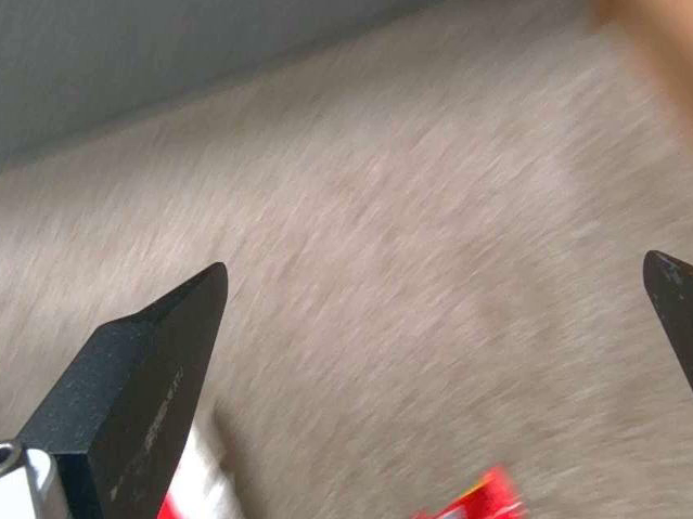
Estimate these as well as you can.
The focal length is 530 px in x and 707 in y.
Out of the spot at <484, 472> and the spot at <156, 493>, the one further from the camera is the spot at <484, 472>.
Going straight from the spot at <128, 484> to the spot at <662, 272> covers 0.114 metres.
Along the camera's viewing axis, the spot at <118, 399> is 0.086 metres out.
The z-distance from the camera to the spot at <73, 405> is 0.085 metres.
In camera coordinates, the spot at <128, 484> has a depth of 0.088 metres.
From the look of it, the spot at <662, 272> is 0.115 metres from the camera.
